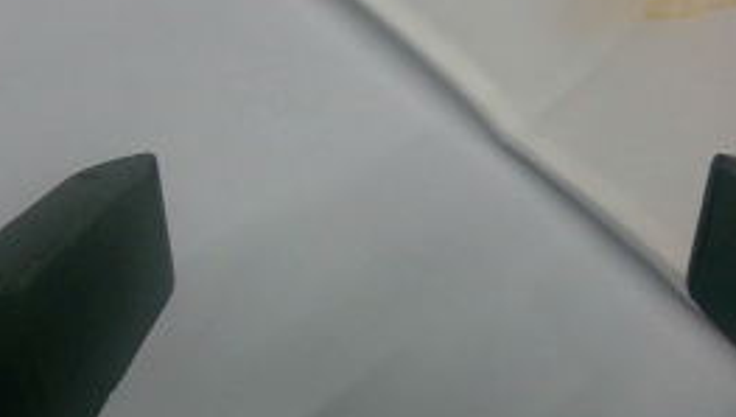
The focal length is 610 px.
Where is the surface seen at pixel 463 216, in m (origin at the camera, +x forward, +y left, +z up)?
(0.156, -0.025, -0.002)

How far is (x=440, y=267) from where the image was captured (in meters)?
0.147

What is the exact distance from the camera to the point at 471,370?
0.428 feet

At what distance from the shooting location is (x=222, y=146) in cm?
17.3

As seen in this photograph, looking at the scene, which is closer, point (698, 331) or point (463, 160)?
point (698, 331)

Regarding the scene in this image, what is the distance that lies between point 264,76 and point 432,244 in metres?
0.080

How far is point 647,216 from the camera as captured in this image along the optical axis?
15.4 centimetres

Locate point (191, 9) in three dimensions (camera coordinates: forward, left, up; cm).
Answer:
(21.3, 6.2, 7.0)

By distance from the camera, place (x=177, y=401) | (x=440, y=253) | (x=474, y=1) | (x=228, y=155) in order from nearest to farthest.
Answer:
1. (x=177, y=401)
2. (x=440, y=253)
3. (x=228, y=155)
4. (x=474, y=1)

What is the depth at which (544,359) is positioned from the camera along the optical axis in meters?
0.132

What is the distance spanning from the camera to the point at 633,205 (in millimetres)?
156

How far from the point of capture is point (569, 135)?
6.72 inches

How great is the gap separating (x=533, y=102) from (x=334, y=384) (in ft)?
0.333

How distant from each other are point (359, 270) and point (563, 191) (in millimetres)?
59

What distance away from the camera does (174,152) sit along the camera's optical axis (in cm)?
17.2

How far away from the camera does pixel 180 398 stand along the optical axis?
5.03 inches

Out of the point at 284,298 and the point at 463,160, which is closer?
the point at 284,298

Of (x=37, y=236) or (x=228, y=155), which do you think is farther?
(x=228, y=155)

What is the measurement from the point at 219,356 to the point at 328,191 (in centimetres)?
5.1

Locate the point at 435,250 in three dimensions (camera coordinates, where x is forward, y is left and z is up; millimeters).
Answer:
(150, -17, -10)

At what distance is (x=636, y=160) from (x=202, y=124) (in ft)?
0.406

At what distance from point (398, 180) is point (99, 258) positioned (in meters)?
0.097

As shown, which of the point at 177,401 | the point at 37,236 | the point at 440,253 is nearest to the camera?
the point at 37,236
